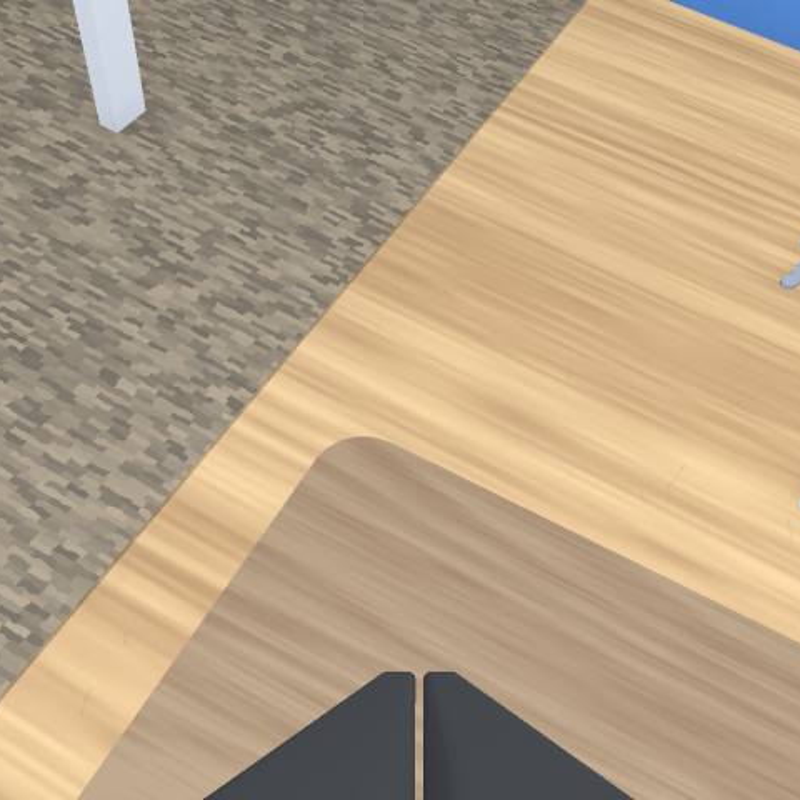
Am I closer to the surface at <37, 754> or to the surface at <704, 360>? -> surface at <37, 754>
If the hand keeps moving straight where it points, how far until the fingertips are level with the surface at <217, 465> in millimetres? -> 164
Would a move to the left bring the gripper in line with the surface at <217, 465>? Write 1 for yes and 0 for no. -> 1
